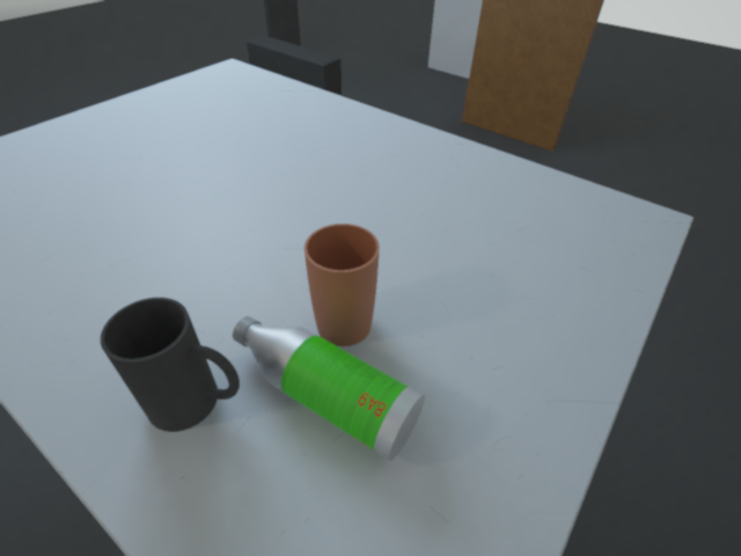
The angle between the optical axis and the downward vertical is 46 degrees.
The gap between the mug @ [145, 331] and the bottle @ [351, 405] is 3 cm.
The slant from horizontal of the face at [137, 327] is 90 degrees.
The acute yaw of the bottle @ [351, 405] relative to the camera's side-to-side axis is 33 degrees.
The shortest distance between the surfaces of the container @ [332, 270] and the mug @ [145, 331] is 11 cm.
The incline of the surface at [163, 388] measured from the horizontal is 90 degrees.
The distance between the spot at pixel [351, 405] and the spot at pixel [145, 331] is 20 cm.
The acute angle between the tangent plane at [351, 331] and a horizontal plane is 86 degrees.
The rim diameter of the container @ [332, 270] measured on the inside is 7 cm.
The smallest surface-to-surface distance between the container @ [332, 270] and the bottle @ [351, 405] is 2 cm.
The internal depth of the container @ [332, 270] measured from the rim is 12 cm.
